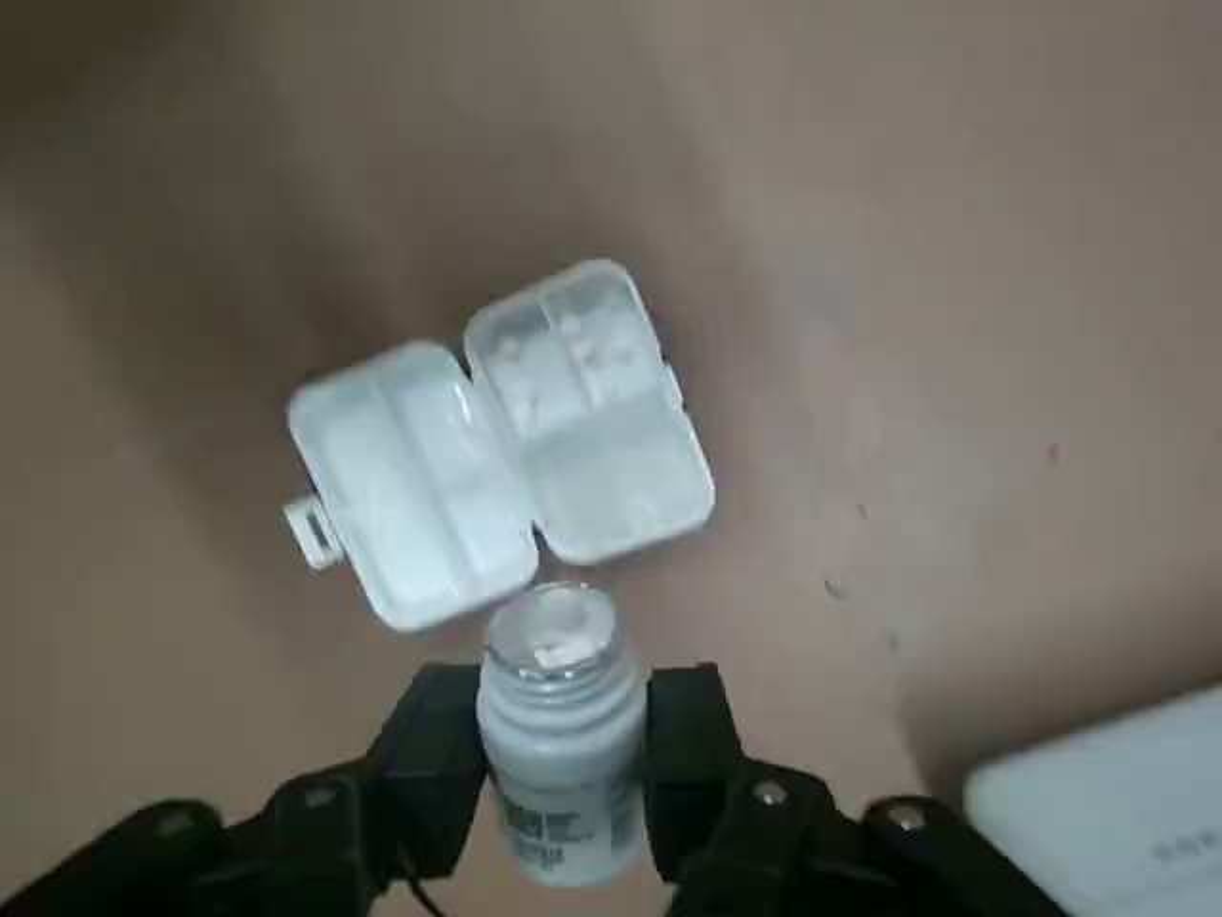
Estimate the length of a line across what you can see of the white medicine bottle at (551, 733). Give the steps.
True span ≈ 2.7 cm
Edge pixels: (480, 733), (644, 733)
Span in pixels = 644 - 480 = 164 px
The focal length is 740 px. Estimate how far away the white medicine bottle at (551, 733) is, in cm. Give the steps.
Depth = focal length × true span / span in pixels = 740 × 2.7 / 164 = 12.2 cm
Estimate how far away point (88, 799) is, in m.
0.38
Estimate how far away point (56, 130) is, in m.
0.31
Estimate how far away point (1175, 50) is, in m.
0.27
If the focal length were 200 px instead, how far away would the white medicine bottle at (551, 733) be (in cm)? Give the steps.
Depth = focal length × true span / span in pixels = 200 × 2.7 / 164 = 3.3 cm
